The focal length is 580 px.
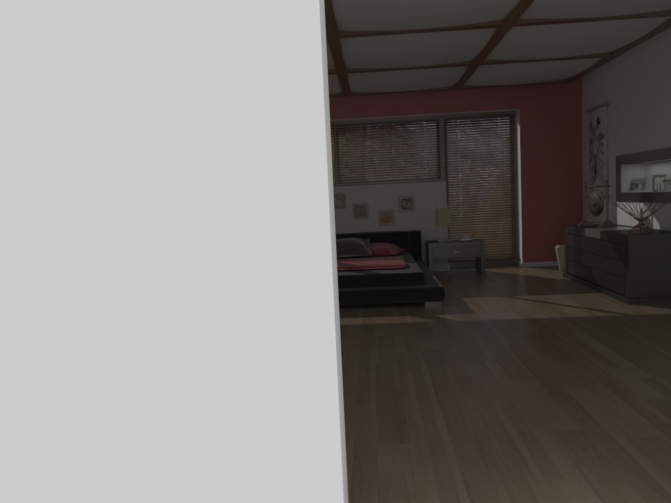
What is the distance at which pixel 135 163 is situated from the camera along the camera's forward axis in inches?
60.8

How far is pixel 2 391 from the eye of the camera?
1.63m

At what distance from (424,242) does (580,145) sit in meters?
2.39

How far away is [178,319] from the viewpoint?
158 centimetres

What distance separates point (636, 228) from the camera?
18.8 ft

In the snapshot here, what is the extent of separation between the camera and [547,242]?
779 cm

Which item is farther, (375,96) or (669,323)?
(375,96)

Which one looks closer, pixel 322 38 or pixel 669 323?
pixel 322 38

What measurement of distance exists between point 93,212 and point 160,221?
0.19 m

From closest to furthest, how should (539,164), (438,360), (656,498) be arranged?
(656,498) → (438,360) → (539,164)

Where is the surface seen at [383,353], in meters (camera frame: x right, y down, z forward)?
(0.32, 0.69, 3.90)

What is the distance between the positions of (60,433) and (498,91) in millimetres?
7173

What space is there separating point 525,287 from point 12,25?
5581 mm

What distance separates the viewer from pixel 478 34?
16.1ft

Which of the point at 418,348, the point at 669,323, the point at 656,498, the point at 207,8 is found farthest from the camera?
the point at 669,323

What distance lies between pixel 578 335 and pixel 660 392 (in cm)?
122

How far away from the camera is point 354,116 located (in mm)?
7784

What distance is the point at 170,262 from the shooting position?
1.57m

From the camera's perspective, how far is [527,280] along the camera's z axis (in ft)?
21.9

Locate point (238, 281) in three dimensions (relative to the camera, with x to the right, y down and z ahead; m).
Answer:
(-0.26, 0.08, 1.56)

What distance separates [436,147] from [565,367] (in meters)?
4.97

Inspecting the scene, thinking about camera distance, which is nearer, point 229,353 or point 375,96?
point 229,353

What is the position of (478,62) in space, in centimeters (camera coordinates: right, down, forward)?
(146, -193, 594)
